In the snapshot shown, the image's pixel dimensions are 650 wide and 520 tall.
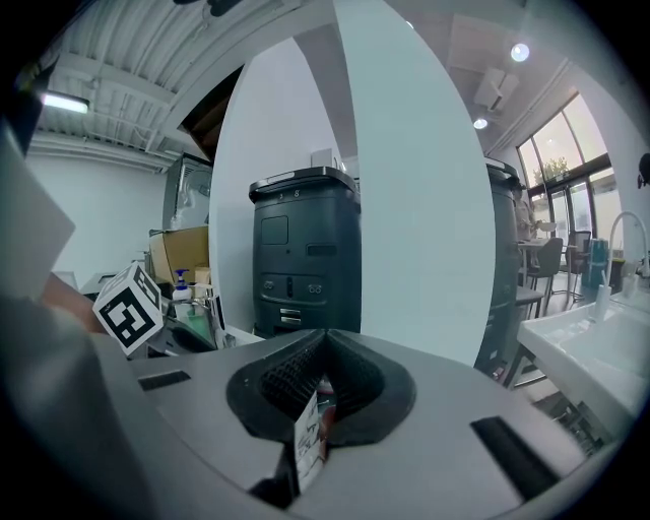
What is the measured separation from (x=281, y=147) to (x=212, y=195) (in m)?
0.826

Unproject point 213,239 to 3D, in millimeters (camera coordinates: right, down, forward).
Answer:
(-610, -88, 715)

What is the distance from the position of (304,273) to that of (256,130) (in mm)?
1111

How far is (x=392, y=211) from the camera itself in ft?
0.701

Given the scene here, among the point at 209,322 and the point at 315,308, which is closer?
the point at 209,322

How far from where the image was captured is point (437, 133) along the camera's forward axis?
0.575 ft

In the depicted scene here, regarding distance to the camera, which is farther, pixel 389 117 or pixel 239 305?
pixel 239 305

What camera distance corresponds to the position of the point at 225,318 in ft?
2.406

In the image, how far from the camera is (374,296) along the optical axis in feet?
0.760

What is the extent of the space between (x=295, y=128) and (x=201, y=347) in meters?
1.934

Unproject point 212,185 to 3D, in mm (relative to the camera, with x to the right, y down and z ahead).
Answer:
(-655, -402, 716)

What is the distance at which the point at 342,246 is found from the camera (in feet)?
1.988

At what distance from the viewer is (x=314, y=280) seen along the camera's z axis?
618mm

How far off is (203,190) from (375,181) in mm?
1870

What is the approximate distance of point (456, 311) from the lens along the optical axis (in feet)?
0.618

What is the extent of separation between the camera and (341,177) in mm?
586

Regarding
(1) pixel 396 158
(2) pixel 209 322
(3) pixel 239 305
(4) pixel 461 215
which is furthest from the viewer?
(3) pixel 239 305
